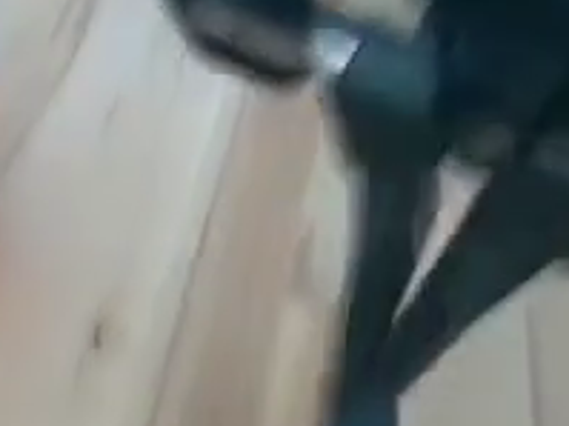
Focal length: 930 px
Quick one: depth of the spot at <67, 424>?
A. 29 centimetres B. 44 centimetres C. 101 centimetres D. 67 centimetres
A

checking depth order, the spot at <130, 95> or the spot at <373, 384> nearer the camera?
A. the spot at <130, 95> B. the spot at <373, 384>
B

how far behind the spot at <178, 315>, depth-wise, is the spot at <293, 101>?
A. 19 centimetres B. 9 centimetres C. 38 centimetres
B

